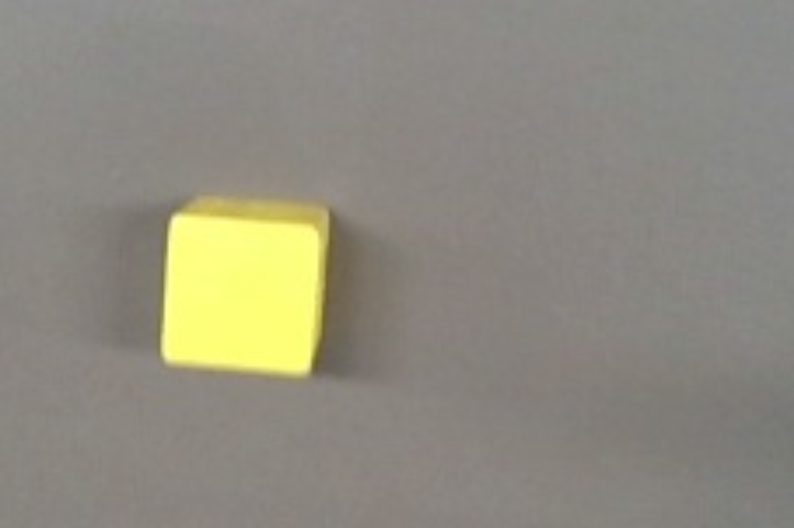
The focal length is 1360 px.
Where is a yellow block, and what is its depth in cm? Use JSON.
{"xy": [246, 260], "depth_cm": 42.9}
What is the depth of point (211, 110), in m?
0.476
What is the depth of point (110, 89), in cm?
47.9
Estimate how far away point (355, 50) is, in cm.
46.6
